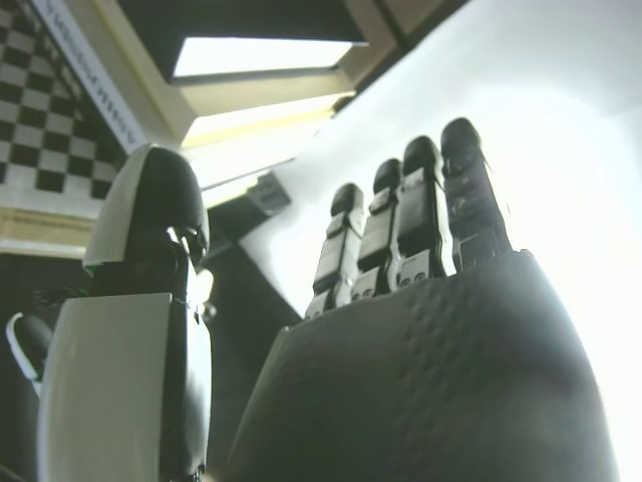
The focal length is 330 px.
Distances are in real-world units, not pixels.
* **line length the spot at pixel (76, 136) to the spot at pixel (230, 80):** 12.6 cm
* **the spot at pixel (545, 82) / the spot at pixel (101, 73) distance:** 41.1 cm
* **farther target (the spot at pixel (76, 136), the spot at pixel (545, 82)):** the spot at pixel (545, 82)
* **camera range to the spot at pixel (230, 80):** 21.4 cm
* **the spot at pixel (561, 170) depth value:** 38.6 cm
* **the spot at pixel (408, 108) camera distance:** 45.1 cm
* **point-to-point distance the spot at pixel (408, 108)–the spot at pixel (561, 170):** 20.5 cm
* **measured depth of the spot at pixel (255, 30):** 18.9 cm
